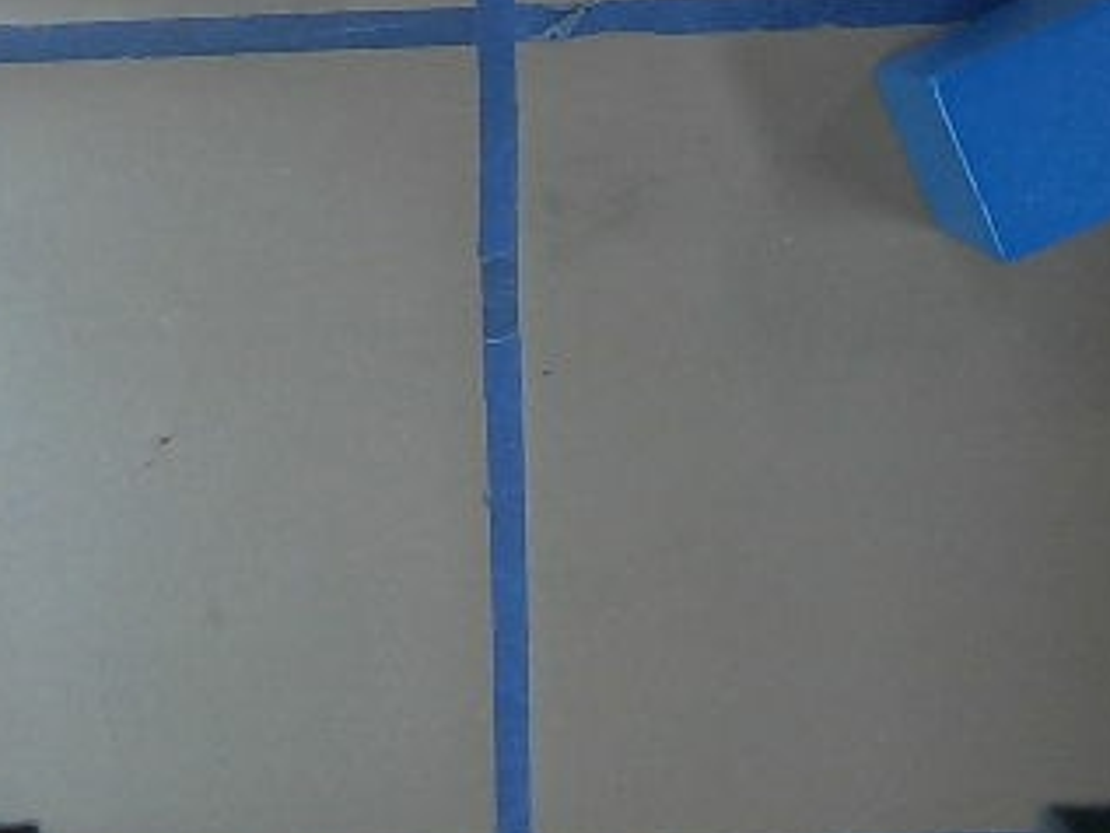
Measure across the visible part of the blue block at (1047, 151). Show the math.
Real size ~ 5.8 cm
Edges: (990, 15), (1081, 231)
Size in pixels = sqrt((1081 - 990)**2 + (231 - 15)**2) = 234 px
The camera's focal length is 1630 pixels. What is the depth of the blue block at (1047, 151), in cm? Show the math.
Distance from the camera = focal length * real size / size in pixels = 1630 * 5.8 / 234 = 40.4 cm
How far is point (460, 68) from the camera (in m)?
0.428
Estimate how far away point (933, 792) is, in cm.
46.2
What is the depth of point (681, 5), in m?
0.425
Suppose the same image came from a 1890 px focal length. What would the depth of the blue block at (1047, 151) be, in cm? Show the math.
Distance from the camera = focal length * real size / size in pixels = 1890 * 5.8 / 234 = 46.8 cm
